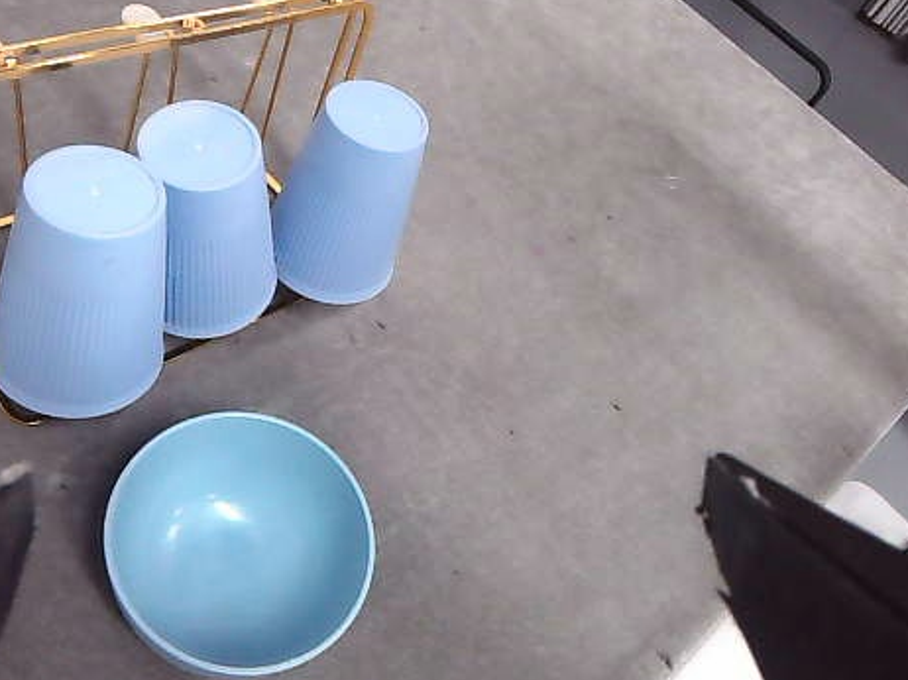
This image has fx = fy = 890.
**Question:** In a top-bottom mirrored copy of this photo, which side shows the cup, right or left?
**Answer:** left

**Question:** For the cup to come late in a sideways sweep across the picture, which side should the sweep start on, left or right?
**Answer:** right

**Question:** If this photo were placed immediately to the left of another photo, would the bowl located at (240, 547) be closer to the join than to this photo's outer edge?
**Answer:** no

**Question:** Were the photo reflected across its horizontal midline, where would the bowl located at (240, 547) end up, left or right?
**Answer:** left

